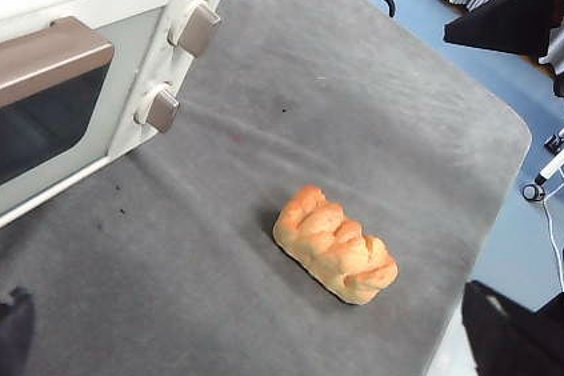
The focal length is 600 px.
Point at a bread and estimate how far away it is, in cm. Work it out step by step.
Position in the image: (351, 262)
Edges: (285, 204), (381, 289)
Size in pixels = √((381 − 285)² + (289 − 204)²) = 128 px
Actual size ≈ 10.2 cm
Distance = focal length × actual size / size in pixels = 600 × 10.2 / 128 = 47.8 cm
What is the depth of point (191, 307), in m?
0.433
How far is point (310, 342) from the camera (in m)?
0.458
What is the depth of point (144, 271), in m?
0.438
